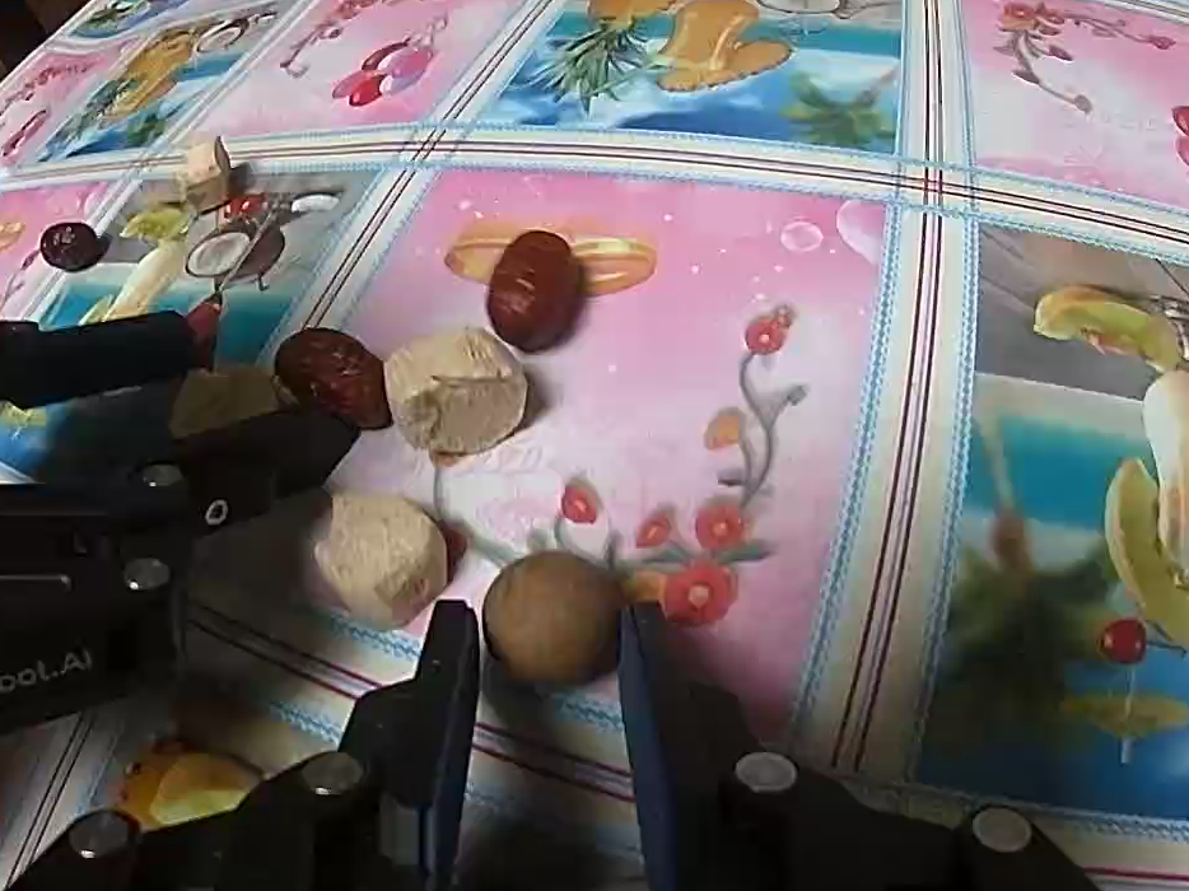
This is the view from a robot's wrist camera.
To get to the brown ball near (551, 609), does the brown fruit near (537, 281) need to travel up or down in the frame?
Down.
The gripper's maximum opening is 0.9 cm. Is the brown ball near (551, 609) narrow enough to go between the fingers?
No.
